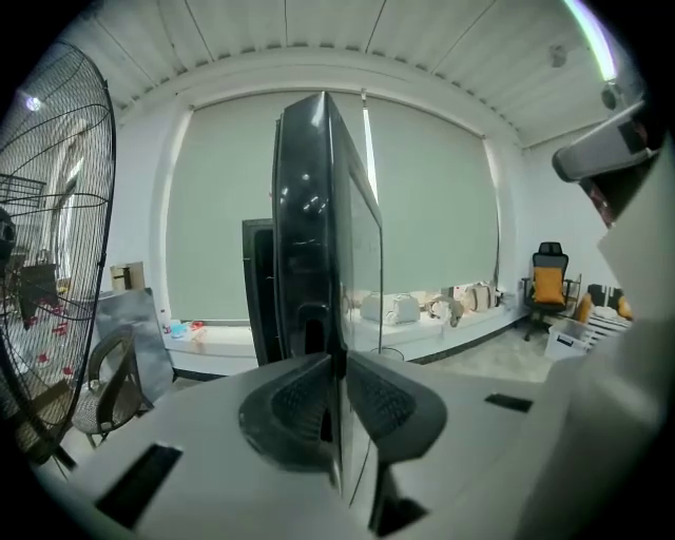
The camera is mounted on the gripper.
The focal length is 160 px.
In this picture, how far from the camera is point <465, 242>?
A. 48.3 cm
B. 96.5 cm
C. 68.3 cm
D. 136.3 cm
D
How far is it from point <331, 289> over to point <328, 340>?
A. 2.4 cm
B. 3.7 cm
B
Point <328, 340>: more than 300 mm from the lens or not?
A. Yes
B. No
B
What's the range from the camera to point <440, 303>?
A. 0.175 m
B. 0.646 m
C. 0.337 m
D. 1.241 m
D
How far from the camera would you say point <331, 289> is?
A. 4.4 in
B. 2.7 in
A
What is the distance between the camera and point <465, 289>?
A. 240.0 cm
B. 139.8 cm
B
